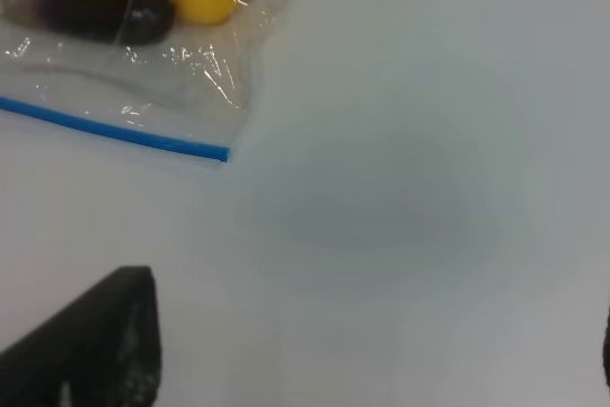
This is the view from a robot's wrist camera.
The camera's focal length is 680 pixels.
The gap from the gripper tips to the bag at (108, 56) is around 437 mm.
